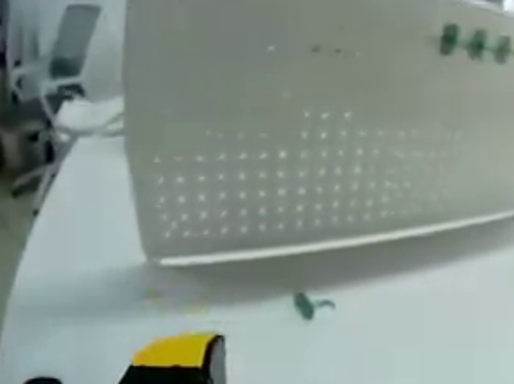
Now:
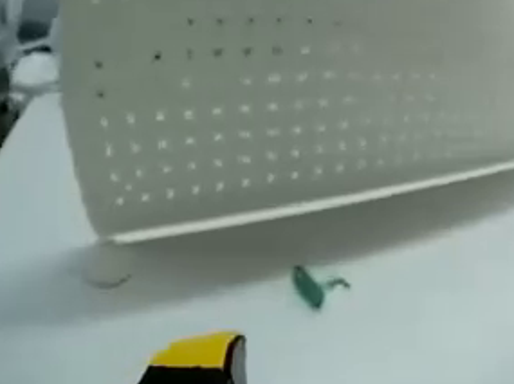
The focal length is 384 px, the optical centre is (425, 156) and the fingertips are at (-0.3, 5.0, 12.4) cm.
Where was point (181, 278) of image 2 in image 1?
[208, 294]
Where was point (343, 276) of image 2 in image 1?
[331, 299]
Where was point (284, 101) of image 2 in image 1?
[290, 171]
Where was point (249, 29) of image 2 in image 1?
[265, 118]
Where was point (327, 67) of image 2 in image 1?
[322, 147]
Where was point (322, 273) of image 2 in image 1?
[316, 296]
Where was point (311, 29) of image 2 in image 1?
[309, 119]
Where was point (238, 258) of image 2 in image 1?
[254, 283]
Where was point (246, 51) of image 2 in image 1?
[262, 134]
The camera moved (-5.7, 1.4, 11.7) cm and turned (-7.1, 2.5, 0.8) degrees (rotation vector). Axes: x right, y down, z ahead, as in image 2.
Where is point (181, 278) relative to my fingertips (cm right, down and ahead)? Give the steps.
Same point in image 1: (208, 294)
Lens distortion: too large to triangulate
Depth by eye ~ 27.3 cm
Right of the camera ~ -21.3 cm
Down from the camera ~ 10.7 cm
From the fingertips = (right, down, depth) - fingertips = (-21.3, 10.7, 27.3) - (-0.3, 5.0, 12.4) = (-21.0, 5.7, 14.9) cm
If I closed now, would that point be between the fingertips? no
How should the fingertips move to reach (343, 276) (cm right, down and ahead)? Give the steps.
Same point in image 1: (331, 299)
Lens distortion: too large to triangulate
Depth by eye ~ 33.2 cm
Right of the camera ~ -7.4 cm
Down from the camera ~ 11.0 cm
From the fingertips = (right, down, depth) - fingertips = (-7.4, 11.0, 33.2) - (-0.3, 5.0, 12.4) = (-7.1, 6.0, 20.8) cm
If I closed now, would that point be between the fingertips? no
